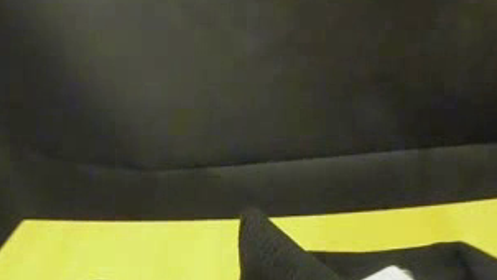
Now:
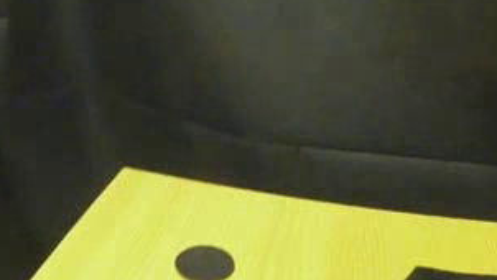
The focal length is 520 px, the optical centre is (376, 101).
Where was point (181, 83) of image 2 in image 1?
[73, 126]
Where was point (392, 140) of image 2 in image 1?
[291, 144]
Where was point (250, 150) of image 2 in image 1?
[157, 181]
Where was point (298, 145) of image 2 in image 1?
[200, 167]
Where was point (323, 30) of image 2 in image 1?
[189, 44]
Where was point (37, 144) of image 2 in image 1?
out of view
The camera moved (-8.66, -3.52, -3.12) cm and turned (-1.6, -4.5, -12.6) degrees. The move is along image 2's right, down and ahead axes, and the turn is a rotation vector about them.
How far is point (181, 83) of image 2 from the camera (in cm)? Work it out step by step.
Match in image 1: (73, 126)
Lens distortion: too large to triangulate
Depth by eye ≈ 66.5 cm
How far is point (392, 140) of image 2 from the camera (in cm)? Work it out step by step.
Match in image 1: (291, 144)
Lens distortion: too large to triangulate
Depth by eye ≈ 69.2 cm
